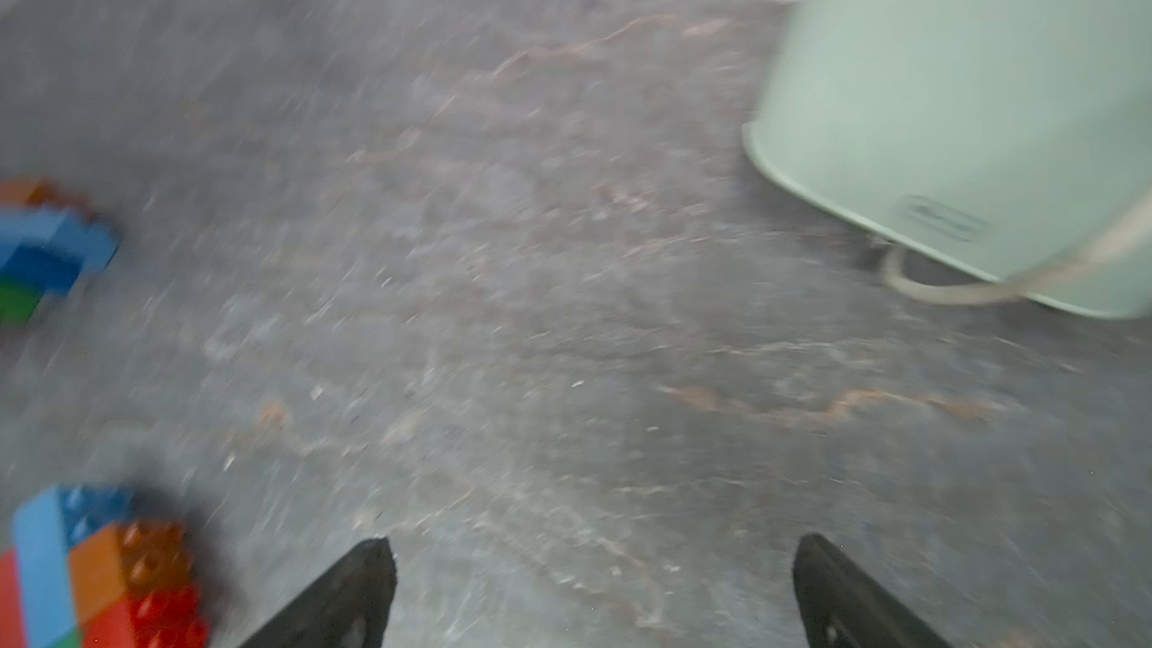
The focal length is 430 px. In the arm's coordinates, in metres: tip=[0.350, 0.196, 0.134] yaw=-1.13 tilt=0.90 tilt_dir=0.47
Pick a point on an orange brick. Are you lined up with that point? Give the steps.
Orange brick: pixel (134, 558)
Where the gripper would land if lowered vertically: (602, 542)
Offset right in the picture: about -0.213 m
Offset up in the picture: about -0.009 m
Picture right, in the arm's axes = (cos(yaw), sin(yaw)) = (cos(-1.13), sin(-1.13)) = (0.427, -0.904)
Picture up, in the arm's axes = (-sin(yaw), cos(yaw)) = (0.904, 0.427)
Move = offset right * picture right + offset up * picture up = -0.213 * (0.427, -0.904) + (-0.009) * (0.904, 0.427) = (-0.099, 0.189) m
New position = tip + move = (0.350, 0.196) + (-0.099, 0.189) = (0.251, 0.385) m
Length of the move = sqrt((-0.099)^2 + 0.189^2) = 0.213 m
Lined up (within 0.02 m)? 0.213 >= 0.02, so no
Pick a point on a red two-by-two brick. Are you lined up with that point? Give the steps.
Red two-by-two brick: pixel (146, 637)
Where the gripper would land if lowered vertically: (602, 542)
Offset right in the picture: about -0.194 m
Offset up in the picture: about -0.036 m
Picture right, in the arm's axes = (cos(yaw), sin(yaw)) = (cos(-1.13), sin(-1.13)) = (0.427, -0.904)
Picture up, in the arm's axes = (-sin(yaw), cos(yaw)) = (0.904, 0.427)
Move = offset right * picture right + offset up * picture up = -0.194 * (0.427, -0.904) + (-0.036) * (0.904, 0.427) = (-0.115, 0.160) m
New position = tip + move = (0.350, 0.196) + (-0.115, 0.160) = (0.235, 0.356) m
Length of the move = sqrt((-0.115)^2 + 0.160^2) = 0.197 m
Lined up (within 0.02 m)? 0.197 >= 0.02, so no
